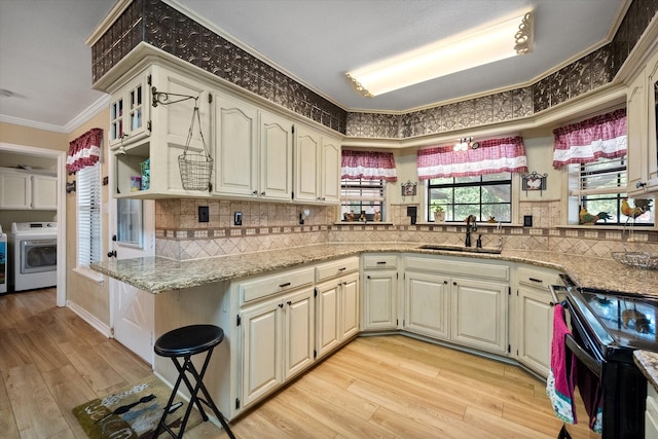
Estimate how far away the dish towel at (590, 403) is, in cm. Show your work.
Opposite edges: (580, 362), (601, 433)
Physical size ≈ 28.6 cm
Apparent size = √((601 - 580)² + (433 - 362)²) = 74 px
Focal length ≈ 280 px
Depth = focal length · physical size / apparent size = 280 · 28.6 / 74 = 108.2 cm
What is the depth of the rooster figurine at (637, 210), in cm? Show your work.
Opposite edges: (620, 208), (649, 208)
Physical size ≈ 21.5 cm
Apparent size = 649 - 620 = 29 px
Depth = focal length · physical size / apparent size = 280 · 21.5 / 29 = 207.6 cm
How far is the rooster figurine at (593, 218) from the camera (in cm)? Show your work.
Opposite edges: (578, 216), (610, 216)
Physical size ≈ 27.6 cm
Apparent size = 610 - 578 = 32 px
Depth = focal length · physical size / apparent size = 280 · 27.6 / 32 = 241.5 cm
